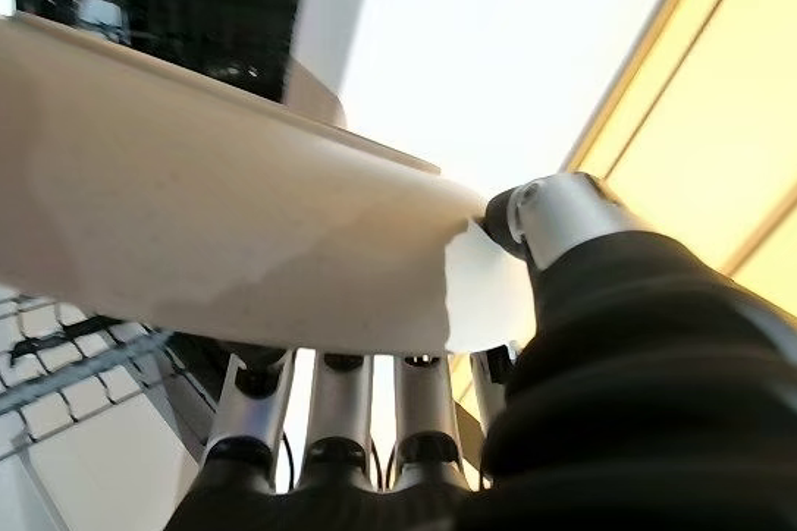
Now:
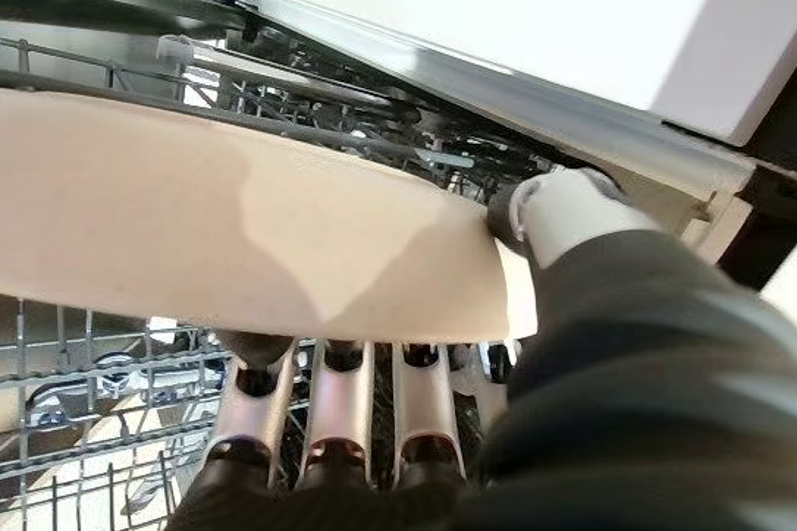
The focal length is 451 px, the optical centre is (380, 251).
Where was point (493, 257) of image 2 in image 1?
moved
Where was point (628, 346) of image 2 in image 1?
on the gripper
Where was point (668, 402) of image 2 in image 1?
on the gripper
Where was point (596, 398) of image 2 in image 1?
on the gripper
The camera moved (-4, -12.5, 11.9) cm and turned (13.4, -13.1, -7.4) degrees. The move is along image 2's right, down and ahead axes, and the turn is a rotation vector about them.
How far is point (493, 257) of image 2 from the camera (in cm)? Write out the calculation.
In image 1: it moved, so can't triangulate
Estimated depth ~ 10.6 cm
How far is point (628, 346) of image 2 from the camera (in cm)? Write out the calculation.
In image 1: it moves with the camera, so can't triangulate
Estimated depth ~ 5.3 cm
